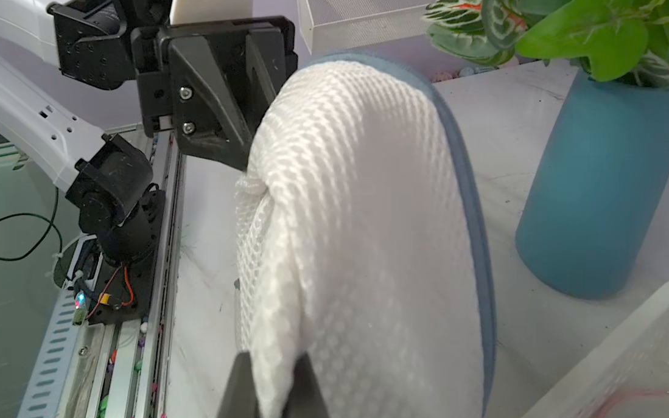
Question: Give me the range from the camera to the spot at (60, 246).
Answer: Roughly 54 centimetres

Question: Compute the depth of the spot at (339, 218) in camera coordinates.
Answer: Roughly 9 centimetres

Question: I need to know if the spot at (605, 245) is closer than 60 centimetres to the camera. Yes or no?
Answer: Yes

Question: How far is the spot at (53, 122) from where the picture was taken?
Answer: Roughly 39 centimetres

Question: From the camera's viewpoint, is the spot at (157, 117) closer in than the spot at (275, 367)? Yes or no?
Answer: No

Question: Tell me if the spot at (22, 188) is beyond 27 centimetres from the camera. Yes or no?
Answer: Yes

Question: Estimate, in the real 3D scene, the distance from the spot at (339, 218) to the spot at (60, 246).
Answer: Roughly 59 centimetres

